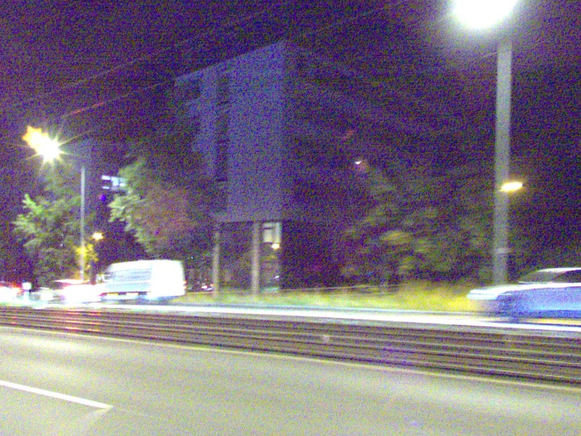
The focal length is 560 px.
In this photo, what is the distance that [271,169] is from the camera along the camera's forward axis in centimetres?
4666

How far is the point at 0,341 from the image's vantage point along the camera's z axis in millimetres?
10867

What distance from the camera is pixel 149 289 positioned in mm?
32402

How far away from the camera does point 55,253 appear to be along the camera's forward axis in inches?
1765

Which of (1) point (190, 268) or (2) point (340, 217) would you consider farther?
(2) point (340, 217)

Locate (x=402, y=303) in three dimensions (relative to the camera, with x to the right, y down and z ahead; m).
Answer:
(5.19, 3.92, 27.27)

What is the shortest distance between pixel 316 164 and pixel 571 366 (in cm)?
4087

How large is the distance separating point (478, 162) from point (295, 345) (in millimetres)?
25534

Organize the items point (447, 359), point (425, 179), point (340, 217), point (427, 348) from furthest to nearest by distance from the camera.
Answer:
point (340, 217), point (425, 179), point (427, 348), point (447, 359)

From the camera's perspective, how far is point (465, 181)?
33.2m

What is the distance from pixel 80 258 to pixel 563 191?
175ft

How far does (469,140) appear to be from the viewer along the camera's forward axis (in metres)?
34.1

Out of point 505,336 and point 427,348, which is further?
point 505,336

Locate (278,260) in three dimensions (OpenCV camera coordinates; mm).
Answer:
(-1012, 3395, 46269)

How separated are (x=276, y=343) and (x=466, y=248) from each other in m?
26.0

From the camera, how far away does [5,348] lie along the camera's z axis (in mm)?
9854

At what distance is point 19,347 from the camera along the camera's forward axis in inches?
396

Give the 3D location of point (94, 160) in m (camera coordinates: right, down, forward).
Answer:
(-23.53, -6.85, 65.73)

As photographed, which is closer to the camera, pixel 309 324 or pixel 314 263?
pixel 309 324

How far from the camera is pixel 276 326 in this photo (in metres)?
13.7

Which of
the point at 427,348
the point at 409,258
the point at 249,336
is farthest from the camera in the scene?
the point at 409,258

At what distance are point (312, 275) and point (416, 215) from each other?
2099 cm

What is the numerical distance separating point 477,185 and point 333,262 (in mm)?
20634
